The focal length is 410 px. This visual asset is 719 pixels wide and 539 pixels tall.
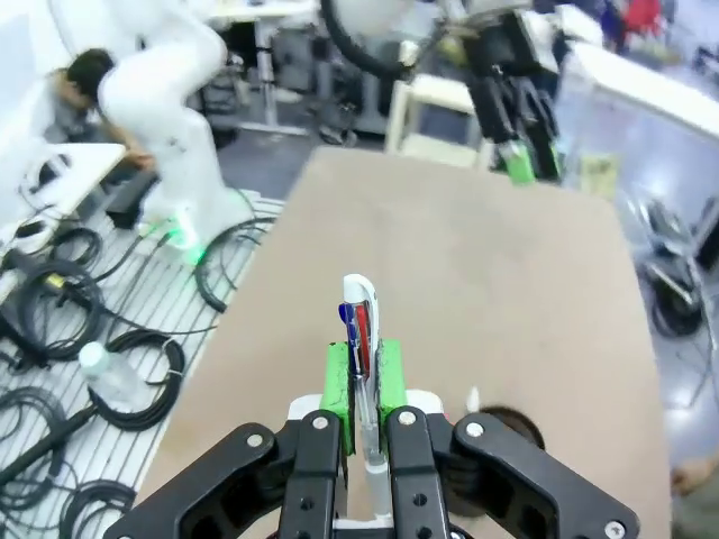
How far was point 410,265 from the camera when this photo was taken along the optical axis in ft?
1.83

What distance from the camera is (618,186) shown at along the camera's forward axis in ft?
6.74

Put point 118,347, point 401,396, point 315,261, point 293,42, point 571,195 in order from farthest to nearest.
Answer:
point 293,42 → point 571,195 → point 118,347 → point 315,261 → point 401,396

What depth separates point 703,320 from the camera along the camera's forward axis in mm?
1503

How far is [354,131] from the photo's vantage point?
7.907ft

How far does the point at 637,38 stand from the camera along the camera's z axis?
3.08 meters

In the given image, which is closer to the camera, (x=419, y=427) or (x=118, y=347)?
(x=419, y=427)

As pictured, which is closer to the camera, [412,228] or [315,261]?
[315,261]

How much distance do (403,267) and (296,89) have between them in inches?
108.30

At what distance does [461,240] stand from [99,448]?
0.64m

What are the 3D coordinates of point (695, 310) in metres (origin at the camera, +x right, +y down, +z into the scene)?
(1.640, 0.159, 1.497)

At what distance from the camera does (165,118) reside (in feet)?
1.78

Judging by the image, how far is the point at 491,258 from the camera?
571mm

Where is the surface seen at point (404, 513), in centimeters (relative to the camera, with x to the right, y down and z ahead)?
(0.9, 4.7, 7.2)

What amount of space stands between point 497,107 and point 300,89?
287.8 centimetres

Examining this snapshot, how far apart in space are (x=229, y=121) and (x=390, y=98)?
110.7 centimetres

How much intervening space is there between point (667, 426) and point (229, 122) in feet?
9.92

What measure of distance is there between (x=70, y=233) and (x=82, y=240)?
5.7 cm

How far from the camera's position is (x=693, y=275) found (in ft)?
5.22

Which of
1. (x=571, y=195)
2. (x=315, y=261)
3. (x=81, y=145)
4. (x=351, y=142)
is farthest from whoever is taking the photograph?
(x=351, y=142)

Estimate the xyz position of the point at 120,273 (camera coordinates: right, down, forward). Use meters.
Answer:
(-0.467, -0.009, 0.700)

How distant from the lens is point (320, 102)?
7.814 feet

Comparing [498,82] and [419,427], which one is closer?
[419,427]
